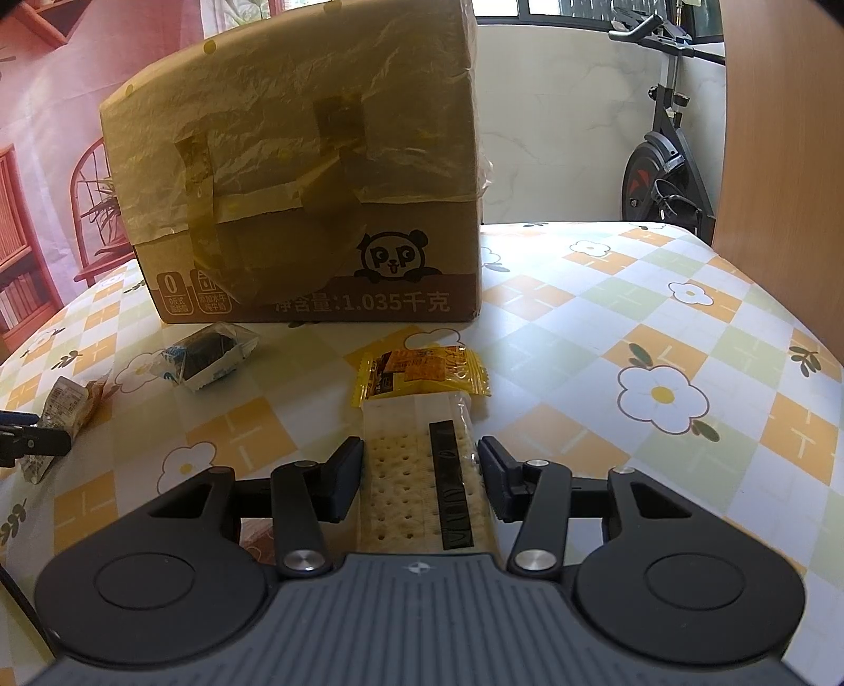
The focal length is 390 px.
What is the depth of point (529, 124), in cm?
130.9
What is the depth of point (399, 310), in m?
0.26
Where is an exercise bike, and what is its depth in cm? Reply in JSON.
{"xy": [663, 184], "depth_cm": 73.9}
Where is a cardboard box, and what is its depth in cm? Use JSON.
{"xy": [297, 168], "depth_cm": 20.7}
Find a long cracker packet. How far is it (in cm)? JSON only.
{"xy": [423, 496], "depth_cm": 11.5}
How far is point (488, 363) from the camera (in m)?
0.22
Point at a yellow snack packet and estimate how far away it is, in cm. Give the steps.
Position in the image: (429, 370)
Opposite edges: (356, 380), (485, 369)
Apparent span = √((485 − 356)² + (380 − 369)²) = 129 px
Physical span ≈ 6.9 cm
Distance = focal length × physical span ÷ apparent span = 390 × 6.9 ÷ 129 = 20.9 cm
